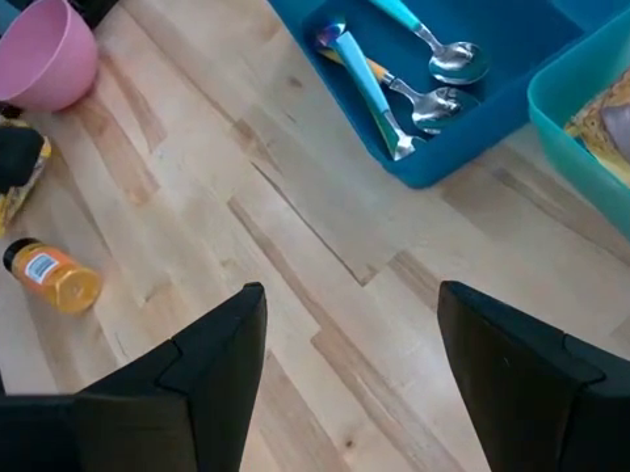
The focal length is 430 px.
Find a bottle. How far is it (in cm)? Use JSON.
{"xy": [51, 274], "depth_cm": 40.8}
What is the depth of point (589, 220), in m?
0.27
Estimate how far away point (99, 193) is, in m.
0.49
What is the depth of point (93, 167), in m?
0.51
